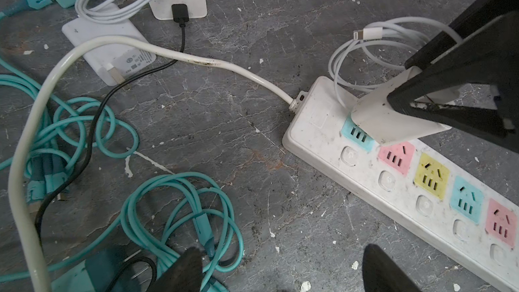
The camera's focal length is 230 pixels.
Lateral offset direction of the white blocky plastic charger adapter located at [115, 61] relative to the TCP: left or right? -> Left, I think.
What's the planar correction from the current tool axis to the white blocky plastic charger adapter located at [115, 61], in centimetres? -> Move the gripper 14.7 centimetres to the left and 5.3 centimetres up.
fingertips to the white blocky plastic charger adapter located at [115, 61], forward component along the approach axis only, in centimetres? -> Roughly 14.0 centimetres ahead of the tips.
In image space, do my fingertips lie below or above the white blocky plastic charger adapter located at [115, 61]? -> In the picture, the fingertips are below the white blocky plastic charger adapter located at [115, 61].
